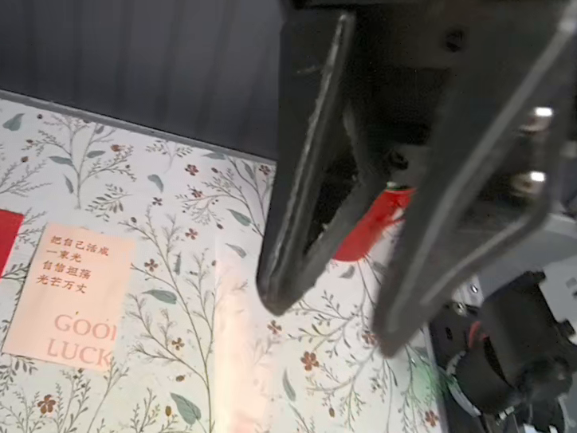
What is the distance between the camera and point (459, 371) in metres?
0.561

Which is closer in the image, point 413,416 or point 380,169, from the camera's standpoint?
point 380,169

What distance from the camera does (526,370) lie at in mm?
479

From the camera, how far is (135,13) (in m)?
0.599

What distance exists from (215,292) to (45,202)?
0.665ft

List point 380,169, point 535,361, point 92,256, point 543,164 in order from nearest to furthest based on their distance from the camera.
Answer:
point 543,164 < point 380,169 < point 535,361 < point 92,256

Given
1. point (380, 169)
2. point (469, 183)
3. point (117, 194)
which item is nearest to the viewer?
point (469, 183)

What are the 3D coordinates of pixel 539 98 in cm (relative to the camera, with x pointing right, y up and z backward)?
(5.3, 2.4, -12.6)

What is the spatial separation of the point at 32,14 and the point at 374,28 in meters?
0.570

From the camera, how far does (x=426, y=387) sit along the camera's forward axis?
22.54 inches

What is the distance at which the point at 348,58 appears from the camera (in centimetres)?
14.9

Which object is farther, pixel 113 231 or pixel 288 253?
pixel 113 231

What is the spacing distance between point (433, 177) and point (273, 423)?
409mm

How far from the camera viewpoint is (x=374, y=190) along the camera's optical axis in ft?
0.601

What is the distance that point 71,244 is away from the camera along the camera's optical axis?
52.4 centimetres

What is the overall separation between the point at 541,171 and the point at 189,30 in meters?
0.537

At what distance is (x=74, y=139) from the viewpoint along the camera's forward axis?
61.1cm

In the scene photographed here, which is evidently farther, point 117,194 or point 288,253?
point 117,194

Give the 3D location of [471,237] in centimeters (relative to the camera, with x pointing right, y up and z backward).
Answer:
(4.6, -0.5, -14.8)

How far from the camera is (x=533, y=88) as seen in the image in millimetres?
123

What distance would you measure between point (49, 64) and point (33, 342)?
1.130 feet

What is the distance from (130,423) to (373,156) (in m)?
0.360

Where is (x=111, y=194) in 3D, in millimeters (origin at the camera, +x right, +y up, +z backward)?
(-200, 22, -582)
